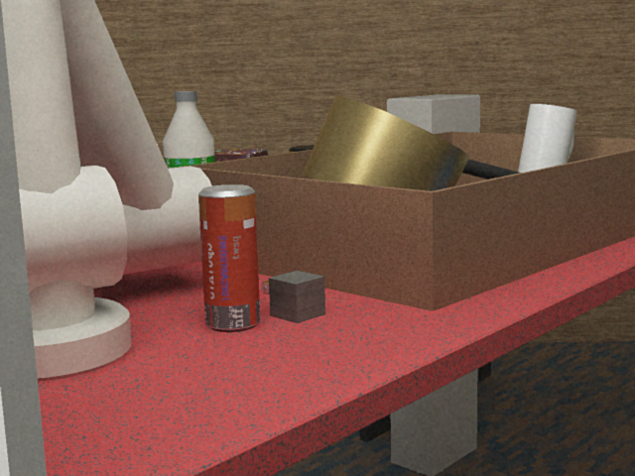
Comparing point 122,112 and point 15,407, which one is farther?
point 122,112

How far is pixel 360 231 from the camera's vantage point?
0.921m

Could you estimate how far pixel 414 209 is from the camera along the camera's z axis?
86.7 centimetres

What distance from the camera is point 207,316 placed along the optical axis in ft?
2.709

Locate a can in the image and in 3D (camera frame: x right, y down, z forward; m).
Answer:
(229,257), at (-0.081, 0.018, 0.803)

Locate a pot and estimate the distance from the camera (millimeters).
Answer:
(387,152), 1091 millimeters

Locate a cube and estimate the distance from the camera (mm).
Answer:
(297, 297), 839 mm

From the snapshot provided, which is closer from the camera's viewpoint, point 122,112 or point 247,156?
point 122,112

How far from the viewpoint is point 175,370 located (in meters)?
0.723

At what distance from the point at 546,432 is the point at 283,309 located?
6.993 ft

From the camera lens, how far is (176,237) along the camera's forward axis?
3.012 feet

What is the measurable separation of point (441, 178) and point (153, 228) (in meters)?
0.401

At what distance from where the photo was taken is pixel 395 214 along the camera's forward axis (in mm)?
885

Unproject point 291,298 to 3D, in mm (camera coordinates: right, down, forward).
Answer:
(-25, 59, 844)

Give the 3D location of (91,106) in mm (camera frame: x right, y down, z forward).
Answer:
(-210, -122, 811)

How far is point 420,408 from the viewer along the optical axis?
97.52 inches

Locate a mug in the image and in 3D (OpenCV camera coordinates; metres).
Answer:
(548, 137), at (0.333, -0.145, 1.259)

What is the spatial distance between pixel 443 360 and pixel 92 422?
0.969 ft

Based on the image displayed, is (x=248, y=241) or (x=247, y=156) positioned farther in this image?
(x=247, y=156)

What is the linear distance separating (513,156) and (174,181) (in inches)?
28.30

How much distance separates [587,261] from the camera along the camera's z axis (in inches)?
41.88
